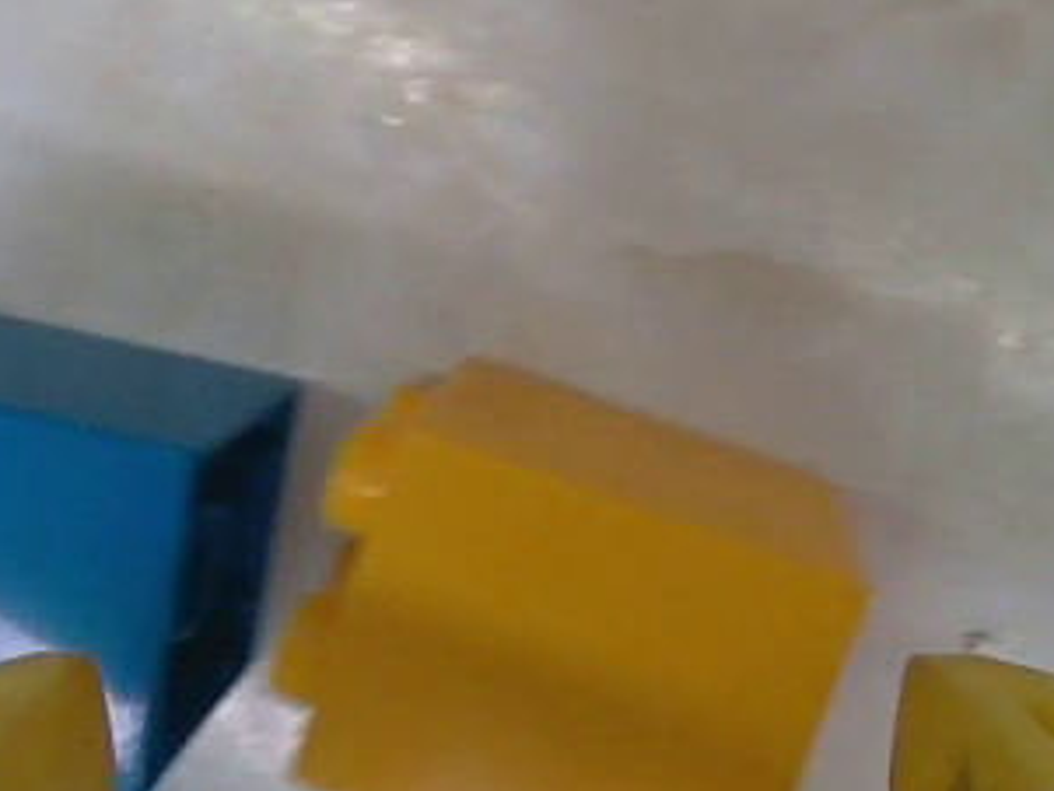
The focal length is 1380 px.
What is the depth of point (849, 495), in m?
0.14
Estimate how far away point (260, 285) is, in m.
0.14
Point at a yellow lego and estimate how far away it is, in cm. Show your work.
Location: (569, 659)
Edges: (344, 553), (813, 727)
Size in the image = sqrt((813 - 344)^2 + (727 - 553)^2) = 500 px
Real size: about 3.9 cm
Depth = focal length * real size / size in the image = 1380 * 3.9 / 500 = 10.8 cm
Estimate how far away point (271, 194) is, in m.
0.14
